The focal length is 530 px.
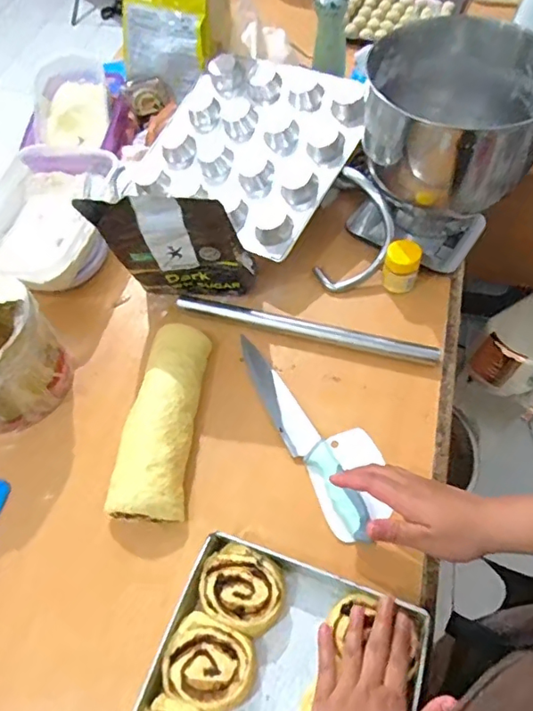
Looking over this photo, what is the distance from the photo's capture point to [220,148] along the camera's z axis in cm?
81.6

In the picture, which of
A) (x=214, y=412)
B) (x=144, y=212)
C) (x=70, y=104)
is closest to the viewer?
(x=144, y=212)

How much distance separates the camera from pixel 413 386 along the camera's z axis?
2.187 ft

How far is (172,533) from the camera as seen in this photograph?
594 mm

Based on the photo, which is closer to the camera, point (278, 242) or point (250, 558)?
point (250, 558)

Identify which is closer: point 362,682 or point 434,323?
point 362,682

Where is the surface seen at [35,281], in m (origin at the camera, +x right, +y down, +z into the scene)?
(-0.305, -0.097, 0.705)

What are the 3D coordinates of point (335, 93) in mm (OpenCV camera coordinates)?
(104, -392, 801)

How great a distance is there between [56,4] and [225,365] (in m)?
2.46

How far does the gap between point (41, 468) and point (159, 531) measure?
0.16 m

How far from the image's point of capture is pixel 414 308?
0.72 m

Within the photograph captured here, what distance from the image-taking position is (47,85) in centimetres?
93.1

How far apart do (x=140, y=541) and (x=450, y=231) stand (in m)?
0.58

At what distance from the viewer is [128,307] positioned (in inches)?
29.88

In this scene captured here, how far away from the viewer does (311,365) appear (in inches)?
27.26

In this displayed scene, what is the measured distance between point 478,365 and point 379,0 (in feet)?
2.51

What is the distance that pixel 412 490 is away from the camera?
48.2 cm

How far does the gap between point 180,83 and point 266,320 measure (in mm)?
486

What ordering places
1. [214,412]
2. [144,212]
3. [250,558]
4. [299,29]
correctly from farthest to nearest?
[299,29], [214,412], [144,212], [250,558]

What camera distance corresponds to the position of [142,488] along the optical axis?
56.9cm

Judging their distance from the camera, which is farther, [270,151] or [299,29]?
[299,29]

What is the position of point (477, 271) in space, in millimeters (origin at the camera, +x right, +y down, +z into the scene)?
(511, -204, 1295)

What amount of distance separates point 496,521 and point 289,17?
3.916ft
